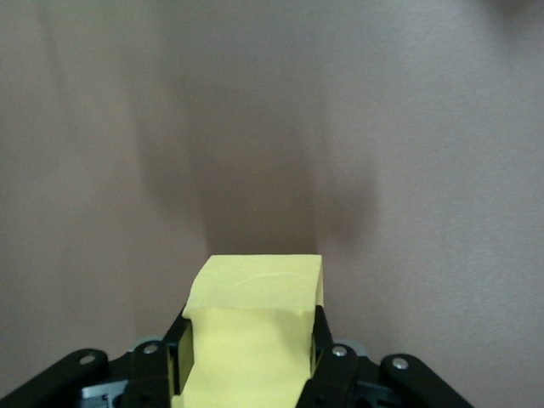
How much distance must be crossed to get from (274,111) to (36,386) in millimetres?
160

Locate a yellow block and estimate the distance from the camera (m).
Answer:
[255,327], 0.133 m

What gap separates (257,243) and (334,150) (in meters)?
0.074

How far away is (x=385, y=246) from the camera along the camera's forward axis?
0.612 ft

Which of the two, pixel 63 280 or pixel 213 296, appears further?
pixel 63 280

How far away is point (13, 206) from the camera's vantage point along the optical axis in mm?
260

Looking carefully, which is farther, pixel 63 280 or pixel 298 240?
pixel 63 280

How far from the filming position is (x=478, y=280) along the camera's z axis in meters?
0.176

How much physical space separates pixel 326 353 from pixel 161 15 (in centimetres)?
21.0

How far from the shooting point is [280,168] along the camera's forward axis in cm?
19.6

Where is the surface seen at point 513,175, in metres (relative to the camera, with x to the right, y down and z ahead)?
(0.120, -0.016, 0.164)

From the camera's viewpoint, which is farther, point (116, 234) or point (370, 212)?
point (116, 234)

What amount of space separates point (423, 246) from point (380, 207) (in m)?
0.031

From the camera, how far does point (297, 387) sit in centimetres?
13.5

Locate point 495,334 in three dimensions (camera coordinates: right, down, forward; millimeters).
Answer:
(120, 69, 178)

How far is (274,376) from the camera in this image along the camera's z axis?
0.135 m

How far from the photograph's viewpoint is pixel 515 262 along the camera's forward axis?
0.170 metres

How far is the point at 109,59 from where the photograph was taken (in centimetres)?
21.6
